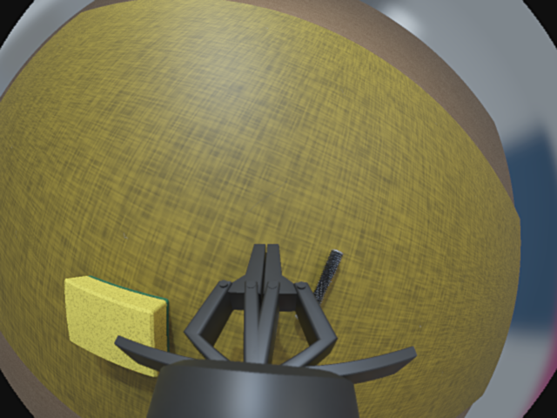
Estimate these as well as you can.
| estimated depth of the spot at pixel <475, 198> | 10.1 inches |
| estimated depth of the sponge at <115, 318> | 3.5 inches |
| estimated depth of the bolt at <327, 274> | 6.0 inches |
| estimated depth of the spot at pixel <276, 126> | 7.2 inches |
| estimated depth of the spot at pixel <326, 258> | 6.6 inches |
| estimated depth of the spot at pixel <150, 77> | 6.5 inches |
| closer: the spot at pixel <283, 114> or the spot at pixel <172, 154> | the spot at pixel <172, 154> |
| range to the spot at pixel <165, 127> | 6.3 inches |
